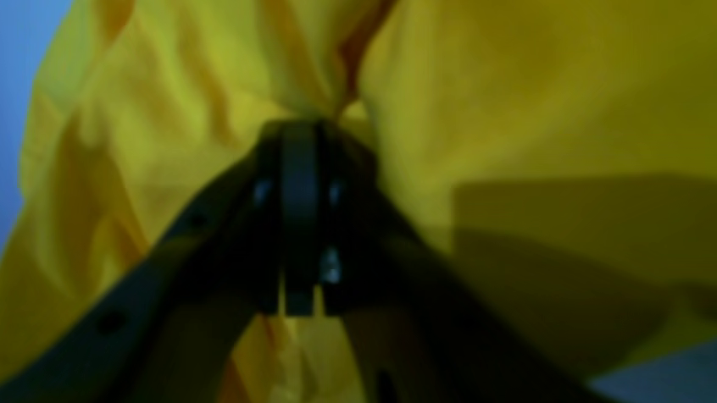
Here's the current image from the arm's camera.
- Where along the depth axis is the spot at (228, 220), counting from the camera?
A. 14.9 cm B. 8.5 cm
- B
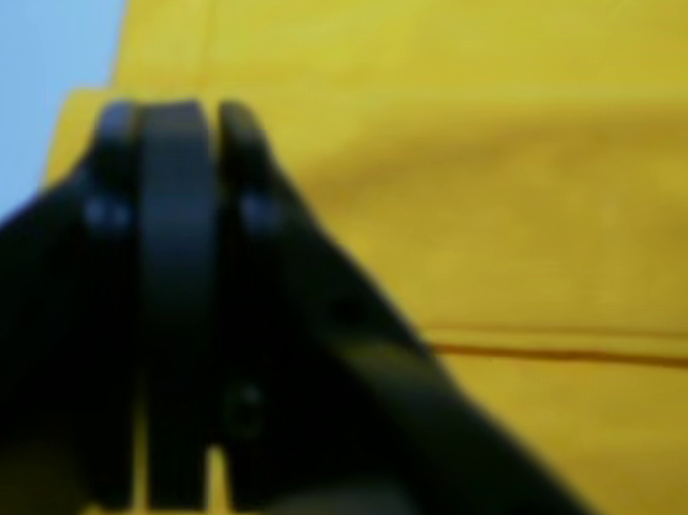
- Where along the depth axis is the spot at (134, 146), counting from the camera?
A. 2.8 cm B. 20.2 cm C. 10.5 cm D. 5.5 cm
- C
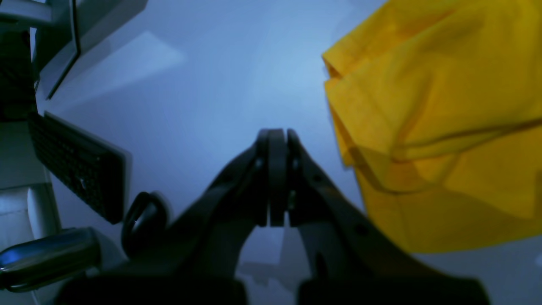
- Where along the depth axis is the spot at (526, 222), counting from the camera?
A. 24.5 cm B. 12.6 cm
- B
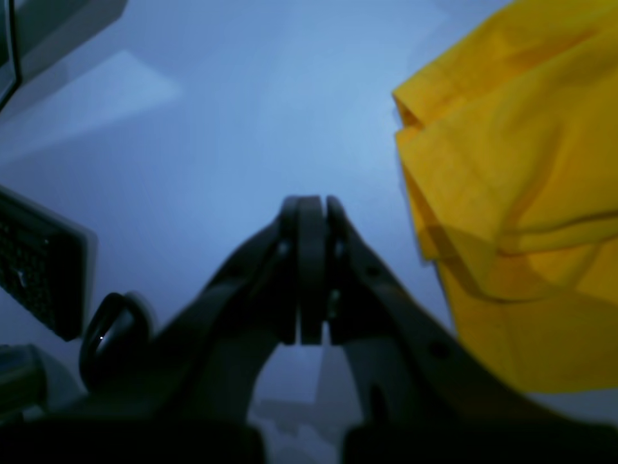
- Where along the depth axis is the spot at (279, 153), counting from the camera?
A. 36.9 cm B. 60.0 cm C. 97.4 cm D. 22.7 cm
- D
